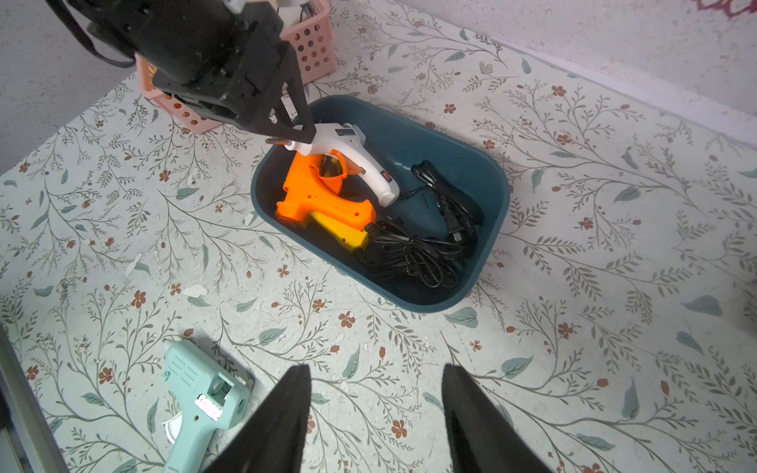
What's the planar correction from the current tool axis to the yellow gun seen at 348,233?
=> Left 32 mm, then down 47 mm.
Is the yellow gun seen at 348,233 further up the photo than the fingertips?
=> Yes.
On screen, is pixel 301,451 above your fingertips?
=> No.
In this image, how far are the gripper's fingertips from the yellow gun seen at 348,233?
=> About 210 mm.
